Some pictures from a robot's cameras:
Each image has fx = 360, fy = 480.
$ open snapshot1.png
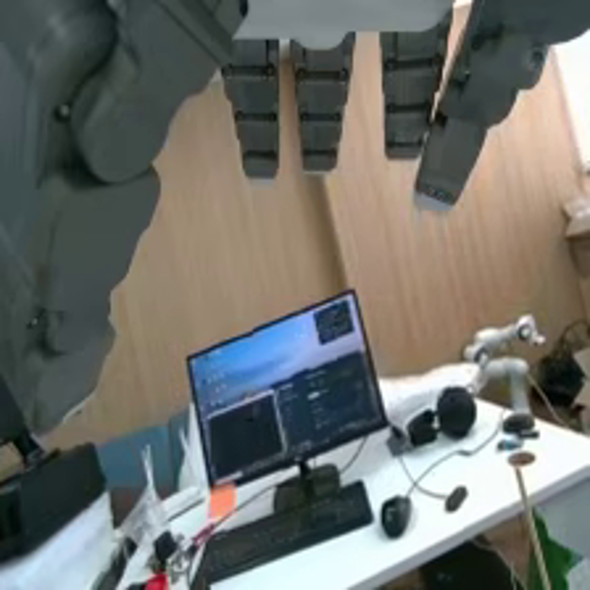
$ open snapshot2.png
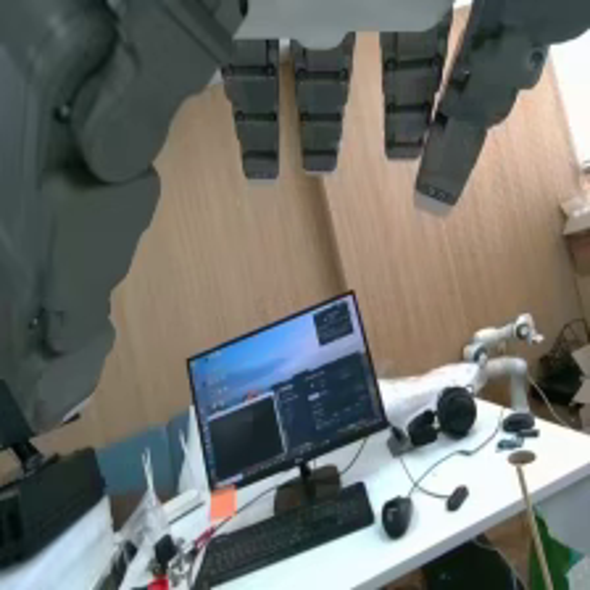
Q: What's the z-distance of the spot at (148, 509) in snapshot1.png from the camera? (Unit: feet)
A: 3.5 ft
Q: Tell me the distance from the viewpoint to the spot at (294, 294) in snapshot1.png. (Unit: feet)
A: 9.4 ft
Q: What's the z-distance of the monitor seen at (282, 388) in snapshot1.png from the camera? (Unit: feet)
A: 3.5 ft
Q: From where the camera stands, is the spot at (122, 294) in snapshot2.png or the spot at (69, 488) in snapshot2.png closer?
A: the spot at (69, 488) in snapshot2.png
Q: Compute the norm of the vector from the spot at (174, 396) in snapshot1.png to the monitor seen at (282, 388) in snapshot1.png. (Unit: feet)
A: 6.2 ft
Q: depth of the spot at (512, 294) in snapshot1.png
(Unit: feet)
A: 9.4 ft
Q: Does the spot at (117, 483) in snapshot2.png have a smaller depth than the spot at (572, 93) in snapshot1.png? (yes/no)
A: yes
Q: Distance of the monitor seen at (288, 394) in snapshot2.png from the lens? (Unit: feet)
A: 3.5 ft
